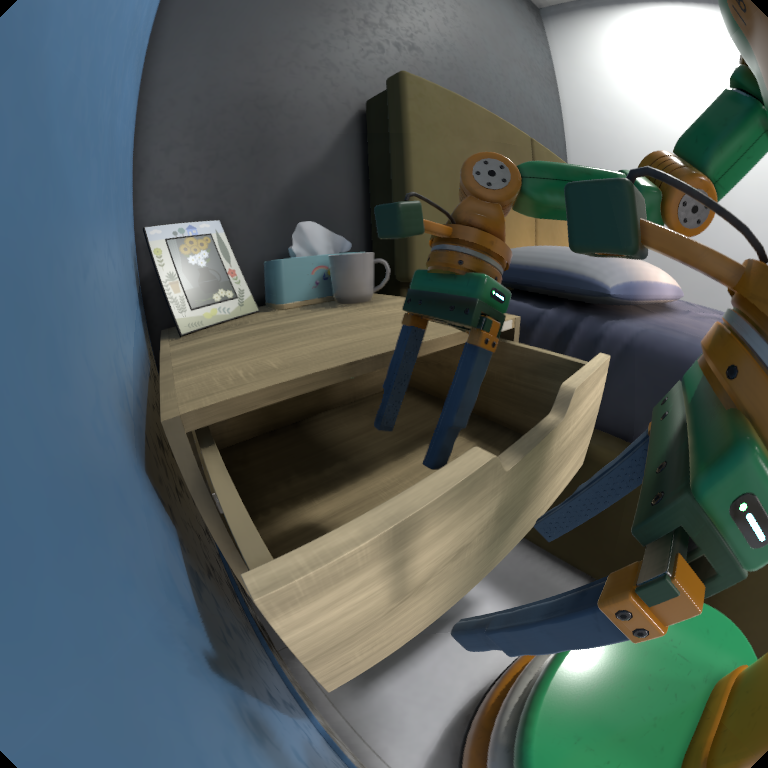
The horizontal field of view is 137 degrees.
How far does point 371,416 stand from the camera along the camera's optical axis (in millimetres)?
558

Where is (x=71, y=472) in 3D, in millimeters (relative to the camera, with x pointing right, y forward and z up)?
(-115, 74, -33)

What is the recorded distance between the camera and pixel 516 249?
0.654 m

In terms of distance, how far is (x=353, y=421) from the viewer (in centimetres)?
54.4

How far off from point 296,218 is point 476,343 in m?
0.649

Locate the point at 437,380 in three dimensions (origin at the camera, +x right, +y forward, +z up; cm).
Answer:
(10.1, 60.1, 0.7)

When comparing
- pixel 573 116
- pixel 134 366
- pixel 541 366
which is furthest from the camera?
pixel 573 116

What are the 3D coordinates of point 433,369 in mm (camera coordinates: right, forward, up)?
(94, 602, 27)

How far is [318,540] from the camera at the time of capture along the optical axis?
0.130 meters

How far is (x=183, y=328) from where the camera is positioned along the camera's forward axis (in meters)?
0.456

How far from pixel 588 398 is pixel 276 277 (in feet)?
1.841

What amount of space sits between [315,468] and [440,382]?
28.9 cm

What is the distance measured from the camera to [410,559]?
0.159 metres

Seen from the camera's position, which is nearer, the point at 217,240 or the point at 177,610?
the point at 177,610

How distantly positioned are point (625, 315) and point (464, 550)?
559 millimetres

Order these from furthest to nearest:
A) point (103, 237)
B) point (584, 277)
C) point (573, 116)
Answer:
point (573, 116) > point (584, 277) > point (103, 237)

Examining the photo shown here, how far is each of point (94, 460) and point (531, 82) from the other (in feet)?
6.980

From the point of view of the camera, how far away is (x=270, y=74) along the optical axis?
480 mm

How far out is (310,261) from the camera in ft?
1.976

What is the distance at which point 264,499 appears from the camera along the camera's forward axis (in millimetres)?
366

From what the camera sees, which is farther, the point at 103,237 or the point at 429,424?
the point at 429,424

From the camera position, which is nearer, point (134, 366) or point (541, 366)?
point (134, 366)

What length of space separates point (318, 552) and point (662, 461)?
5.29 inches
